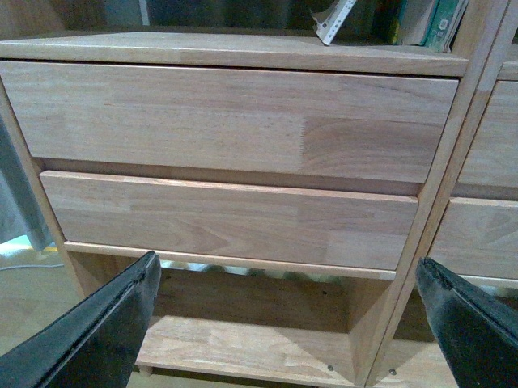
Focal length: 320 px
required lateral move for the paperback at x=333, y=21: right
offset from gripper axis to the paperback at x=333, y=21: 85mm to the right / 61mm up
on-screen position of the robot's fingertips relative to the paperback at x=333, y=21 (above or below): below
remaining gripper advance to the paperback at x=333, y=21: 378mm
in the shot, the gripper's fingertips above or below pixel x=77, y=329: above
